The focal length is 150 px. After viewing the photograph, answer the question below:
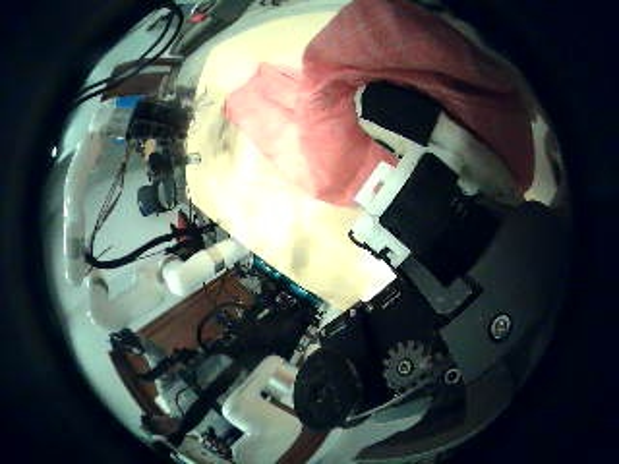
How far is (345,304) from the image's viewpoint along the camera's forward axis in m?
0.369

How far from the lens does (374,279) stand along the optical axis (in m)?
0.303

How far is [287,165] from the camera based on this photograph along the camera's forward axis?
0.308 m

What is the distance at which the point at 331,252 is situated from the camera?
333 millimetres

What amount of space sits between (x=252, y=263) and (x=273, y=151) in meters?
0.450

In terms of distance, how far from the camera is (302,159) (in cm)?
28.9

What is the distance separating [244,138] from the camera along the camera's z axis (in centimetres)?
33.9

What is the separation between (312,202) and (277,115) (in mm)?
206

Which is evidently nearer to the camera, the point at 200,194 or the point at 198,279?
the point at 198,279

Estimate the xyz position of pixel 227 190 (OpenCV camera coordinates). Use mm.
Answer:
(-255, -124, 441)

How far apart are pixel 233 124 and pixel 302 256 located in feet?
1.399

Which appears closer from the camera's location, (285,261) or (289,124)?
(289,124)

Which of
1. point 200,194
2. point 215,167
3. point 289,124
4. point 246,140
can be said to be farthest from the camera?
point 200,194

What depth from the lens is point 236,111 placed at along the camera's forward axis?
0.974ft

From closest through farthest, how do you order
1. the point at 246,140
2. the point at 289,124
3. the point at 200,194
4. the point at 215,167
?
1. the point at 289,124
2. the point at 246,140
3. the point at 215,167
4. the point at 200,194

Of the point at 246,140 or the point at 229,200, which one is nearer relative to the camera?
the point at 246,140

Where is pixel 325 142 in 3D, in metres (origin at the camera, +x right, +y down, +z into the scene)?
(0.042, -0.166, 0.255)

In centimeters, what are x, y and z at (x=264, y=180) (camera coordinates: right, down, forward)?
(-10.3, -12.1, 35.6)

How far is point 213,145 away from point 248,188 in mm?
228

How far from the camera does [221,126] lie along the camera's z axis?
1.191 ft

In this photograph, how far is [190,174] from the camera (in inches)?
21.59

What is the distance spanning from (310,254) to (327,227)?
9.2cm

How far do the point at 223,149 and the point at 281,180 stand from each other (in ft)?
0.824
